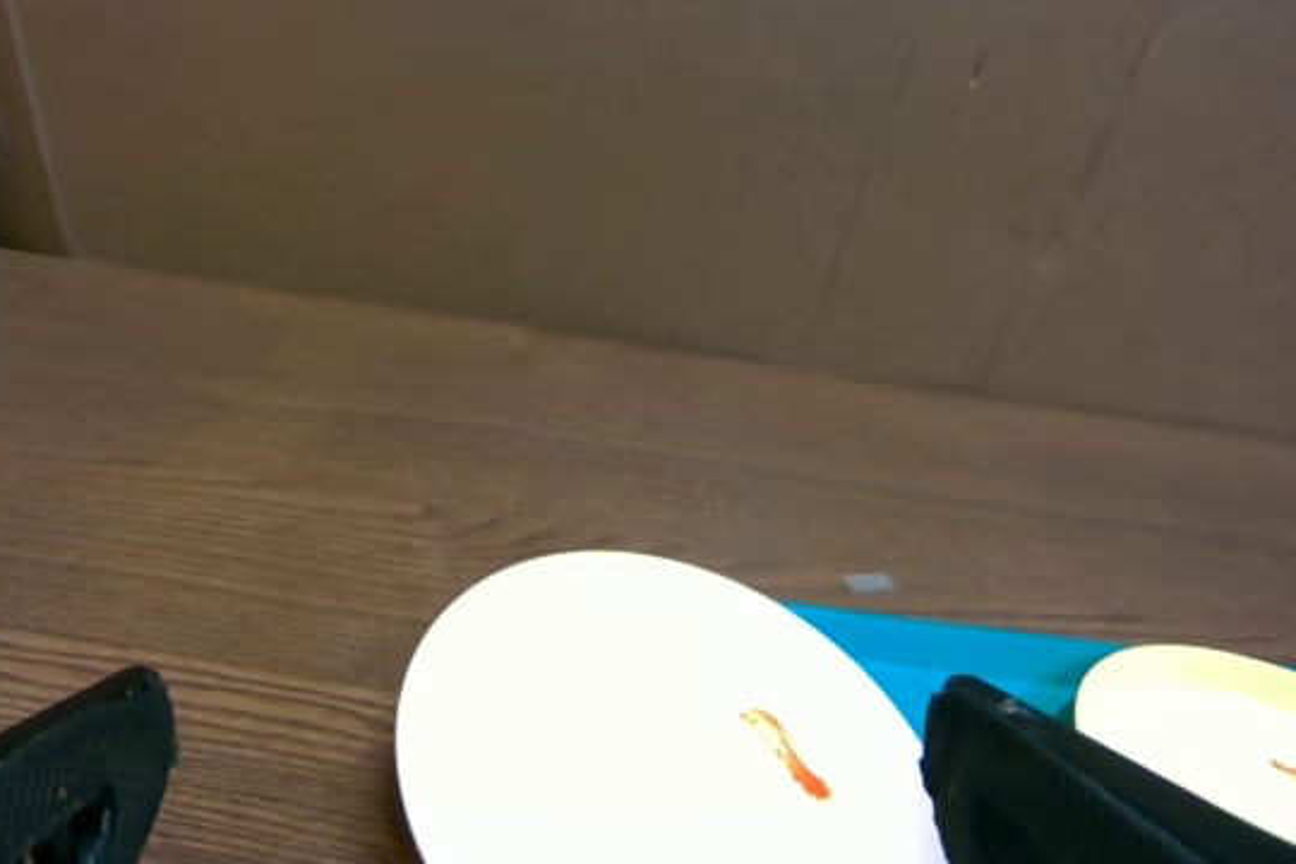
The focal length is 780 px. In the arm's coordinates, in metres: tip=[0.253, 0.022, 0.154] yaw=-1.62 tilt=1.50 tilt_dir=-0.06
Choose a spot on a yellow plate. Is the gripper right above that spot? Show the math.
Yellow plate: pixel (1201, 711)
Spot straight below the gripper: below the image
Error right in the image ~ 0.309 m
Error up in the image ~ 0.163 m
Image right, in the arm's axes = (cos(yaw), sin(yaw)) = (cos(-1.62), sin(-1.62)) = (-0.049, -0.999)
Image up, in the arm's axes = (-sin(yaw), cos(yaw)) = (0.999, -0.049)
Move = error right * image right + error up * image up = 0.309 * (-0.049, -0.999) + 0.163 * (0.999, -0.049) = (0.148, -0.317) m
New position = tip + move = (0.253, 0.022) + (0.148, -0.317) = (0.401, -0.295) m
Distance to move = sqrt(0.148**2 + (-0.317)**2) = 0.350 m
Lined up (within 0.02 m)? 0.350 >= 0.02, so no
